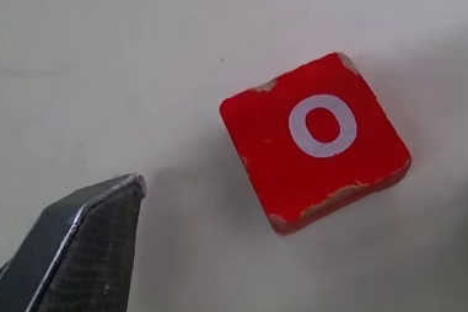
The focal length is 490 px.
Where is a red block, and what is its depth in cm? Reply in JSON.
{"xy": [315, 140], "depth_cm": 10.0}
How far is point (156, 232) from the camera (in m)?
0.105
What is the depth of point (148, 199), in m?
0.108
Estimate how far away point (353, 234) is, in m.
0.103
